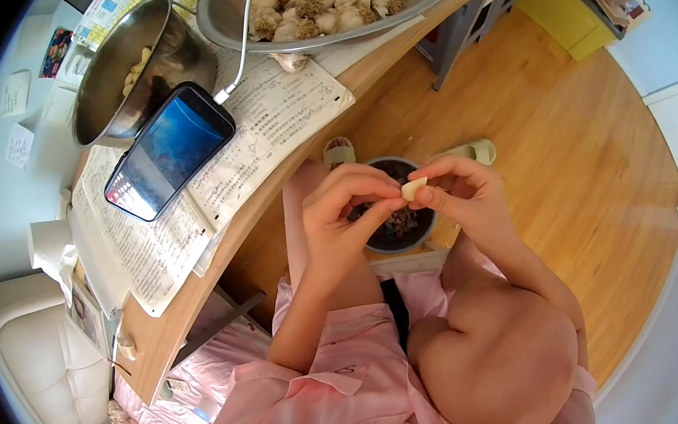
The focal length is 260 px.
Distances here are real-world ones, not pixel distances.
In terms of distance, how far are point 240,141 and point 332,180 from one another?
4.27 inches

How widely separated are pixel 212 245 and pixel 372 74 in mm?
254

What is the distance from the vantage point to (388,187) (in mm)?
206

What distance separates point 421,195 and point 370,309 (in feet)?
1.115

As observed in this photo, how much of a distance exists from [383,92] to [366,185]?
0.942m

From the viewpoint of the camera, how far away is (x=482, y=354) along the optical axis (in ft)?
0.529

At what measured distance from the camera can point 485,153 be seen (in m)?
0.856

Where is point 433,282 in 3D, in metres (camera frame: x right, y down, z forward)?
(0.203, 0.152, 0.524)

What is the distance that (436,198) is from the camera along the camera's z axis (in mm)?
206

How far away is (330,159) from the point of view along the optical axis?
0.976m

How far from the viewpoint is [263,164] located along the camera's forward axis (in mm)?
239

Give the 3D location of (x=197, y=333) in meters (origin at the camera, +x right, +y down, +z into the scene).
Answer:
(-0.415, 0.336, 0.606)

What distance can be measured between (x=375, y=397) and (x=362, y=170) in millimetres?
236

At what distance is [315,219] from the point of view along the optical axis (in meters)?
0.217

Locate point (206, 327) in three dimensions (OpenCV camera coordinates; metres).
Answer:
(-0.410, 0.340, 0.661)

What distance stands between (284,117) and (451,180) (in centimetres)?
17.7

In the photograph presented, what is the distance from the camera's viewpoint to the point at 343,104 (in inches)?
9.48

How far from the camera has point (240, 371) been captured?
0.283 metres

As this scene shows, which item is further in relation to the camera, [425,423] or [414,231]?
[414,231]
